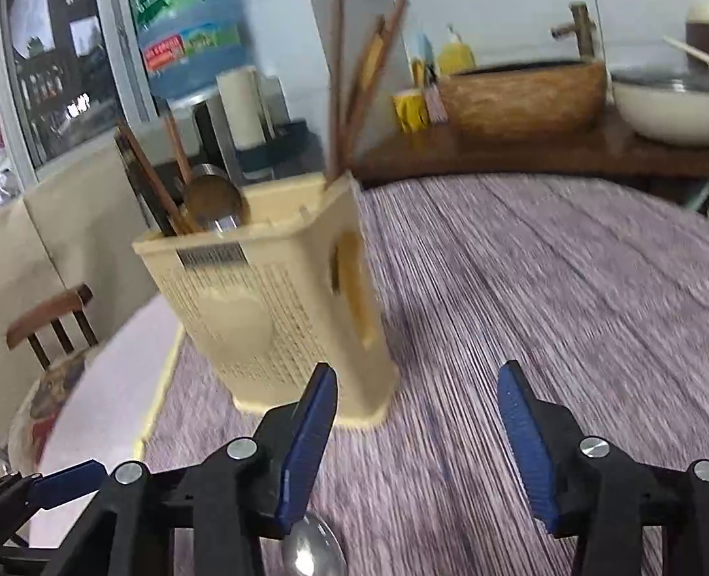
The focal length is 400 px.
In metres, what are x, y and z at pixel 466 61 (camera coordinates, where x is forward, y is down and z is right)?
(0.962, -0.633, 0.294)

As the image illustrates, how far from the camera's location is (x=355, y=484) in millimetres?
229

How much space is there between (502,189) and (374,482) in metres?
0.448

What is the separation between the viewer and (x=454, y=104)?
0.736 m

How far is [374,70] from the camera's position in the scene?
20.1 centimetres

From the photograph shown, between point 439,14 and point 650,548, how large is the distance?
1.248 metres

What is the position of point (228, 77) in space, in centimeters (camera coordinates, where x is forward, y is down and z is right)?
(70.9, -41.8, -27.1)

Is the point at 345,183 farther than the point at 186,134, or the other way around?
the point at 186,134

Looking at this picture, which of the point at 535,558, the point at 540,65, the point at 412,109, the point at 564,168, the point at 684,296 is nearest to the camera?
the point at 535,558

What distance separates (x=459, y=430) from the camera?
23.9cm

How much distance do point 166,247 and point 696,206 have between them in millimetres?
783

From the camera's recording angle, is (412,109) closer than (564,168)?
No

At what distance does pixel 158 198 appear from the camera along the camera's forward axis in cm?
25.7

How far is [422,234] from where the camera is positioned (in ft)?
1.569

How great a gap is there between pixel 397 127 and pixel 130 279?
858 millimetres

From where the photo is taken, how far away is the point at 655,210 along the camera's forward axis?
36.9cm

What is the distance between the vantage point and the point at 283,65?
0.878m

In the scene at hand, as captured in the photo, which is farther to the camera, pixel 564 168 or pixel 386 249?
pixel 564 168

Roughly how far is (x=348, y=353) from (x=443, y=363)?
97 millimetres

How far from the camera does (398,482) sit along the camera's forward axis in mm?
222

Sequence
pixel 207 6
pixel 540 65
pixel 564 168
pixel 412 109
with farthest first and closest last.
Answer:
1. pixel 412 109
2. pixel 540 65
3. pixel 207 6
4. pixel 564 168

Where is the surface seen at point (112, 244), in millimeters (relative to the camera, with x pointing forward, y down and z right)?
(925, -104, -649)

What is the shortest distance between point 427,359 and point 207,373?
211mm
